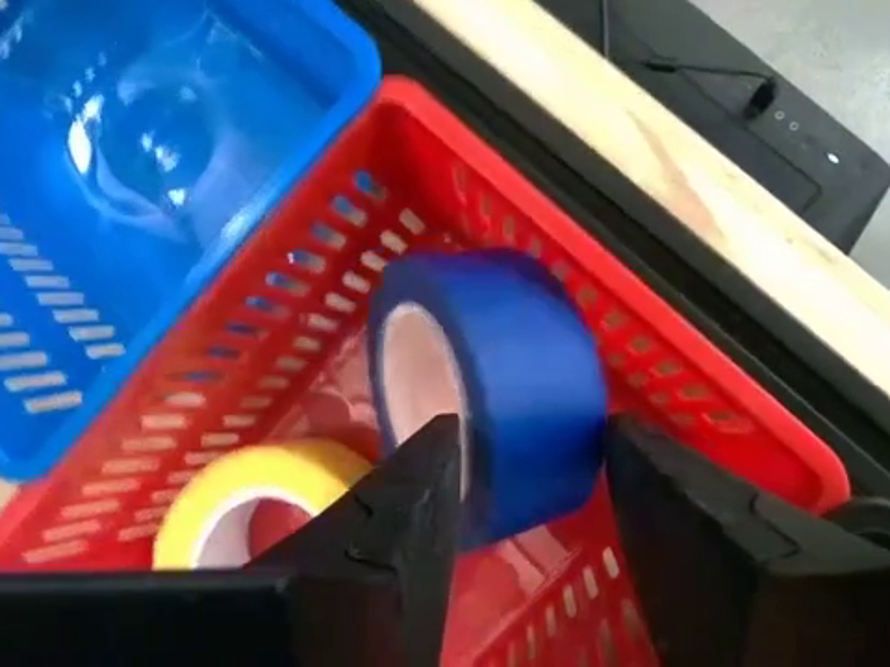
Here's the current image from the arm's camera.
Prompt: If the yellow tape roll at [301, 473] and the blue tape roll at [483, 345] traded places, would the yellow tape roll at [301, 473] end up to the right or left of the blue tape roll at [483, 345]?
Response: right

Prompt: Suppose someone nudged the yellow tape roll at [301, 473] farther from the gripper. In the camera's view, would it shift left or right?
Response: left

